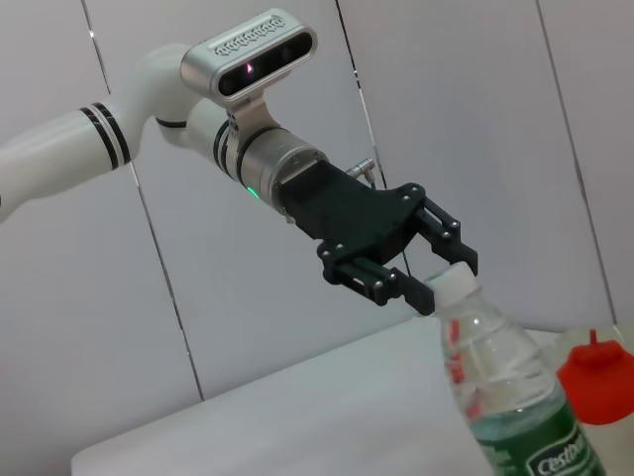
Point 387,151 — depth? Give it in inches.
I'd estimate 39.6 inches.
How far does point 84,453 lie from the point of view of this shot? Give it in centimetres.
82.1 centimetres from the camera.
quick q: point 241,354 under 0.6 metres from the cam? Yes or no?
No
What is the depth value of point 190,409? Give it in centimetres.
The depth is 89.2 centimetres.
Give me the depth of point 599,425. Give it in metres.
The camera is 0.435 metres from point 599,425.
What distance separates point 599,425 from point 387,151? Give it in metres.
Close to 0.643 metres.
